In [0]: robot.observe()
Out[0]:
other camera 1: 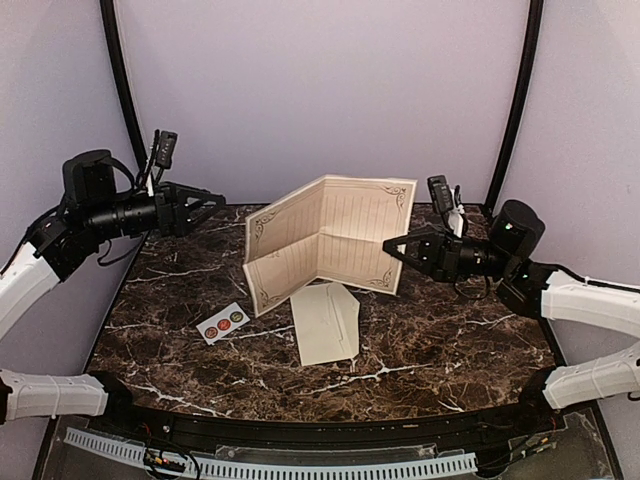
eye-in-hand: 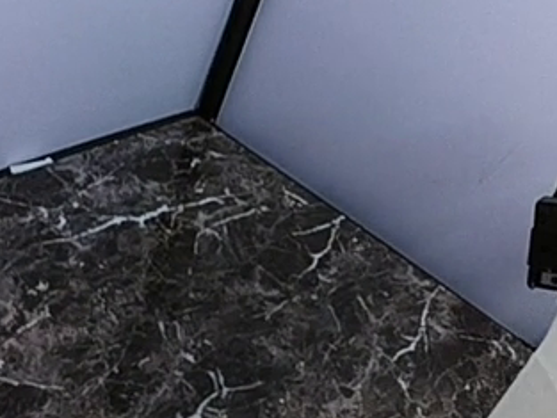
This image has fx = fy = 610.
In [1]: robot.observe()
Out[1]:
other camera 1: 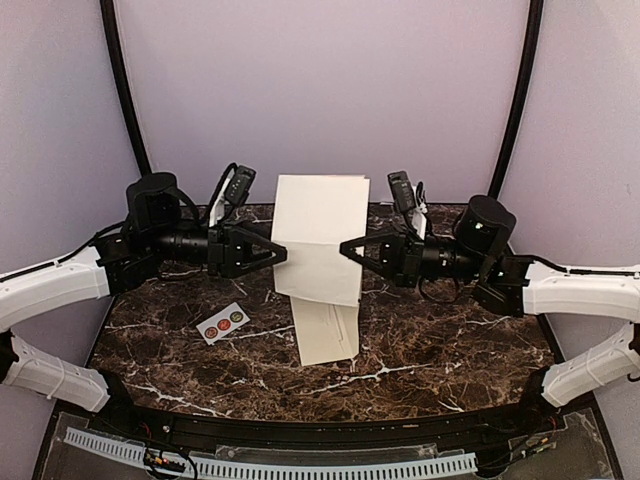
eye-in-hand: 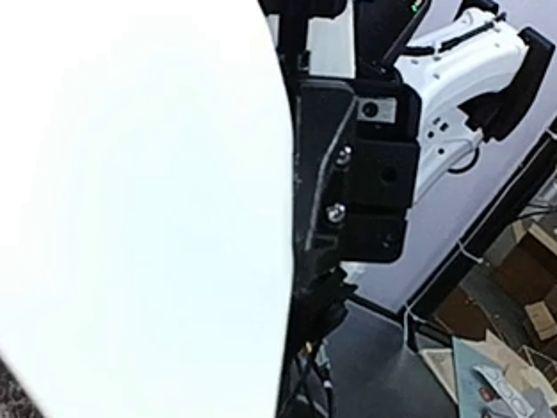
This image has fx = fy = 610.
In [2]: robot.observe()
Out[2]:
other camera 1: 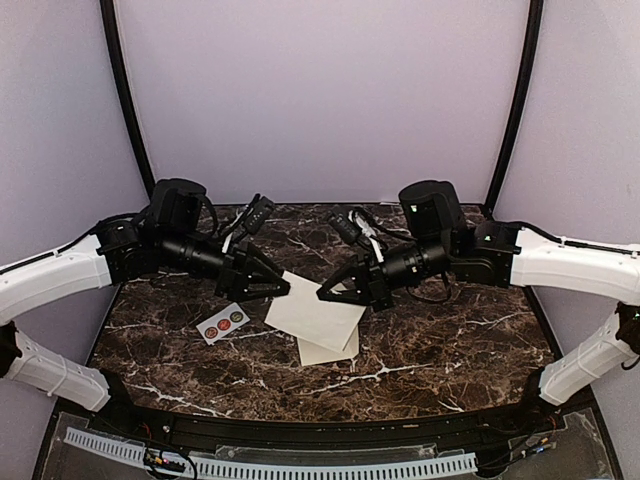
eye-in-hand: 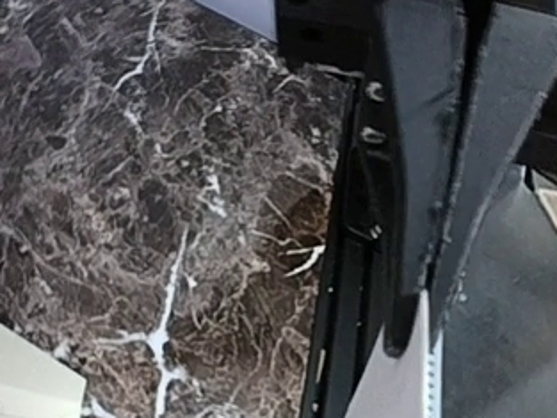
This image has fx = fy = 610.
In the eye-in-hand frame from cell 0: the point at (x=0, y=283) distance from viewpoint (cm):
56.0
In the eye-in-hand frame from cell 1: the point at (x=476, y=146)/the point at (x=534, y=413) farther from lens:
point at (x=534, y=413)
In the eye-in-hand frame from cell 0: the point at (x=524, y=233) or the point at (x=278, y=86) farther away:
point at (x=278, y=86)
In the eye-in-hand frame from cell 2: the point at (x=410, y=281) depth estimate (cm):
12.4
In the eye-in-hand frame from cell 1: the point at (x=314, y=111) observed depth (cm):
19.7
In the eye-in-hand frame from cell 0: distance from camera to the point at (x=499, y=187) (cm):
83.3
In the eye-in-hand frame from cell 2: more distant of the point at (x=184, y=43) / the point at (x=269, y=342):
point at (x=184, y=43)
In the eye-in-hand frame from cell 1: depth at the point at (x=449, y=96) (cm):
41.4
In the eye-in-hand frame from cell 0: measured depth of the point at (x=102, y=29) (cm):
73.7
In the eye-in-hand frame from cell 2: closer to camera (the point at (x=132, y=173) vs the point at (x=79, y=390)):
point at (x=79, y=390)
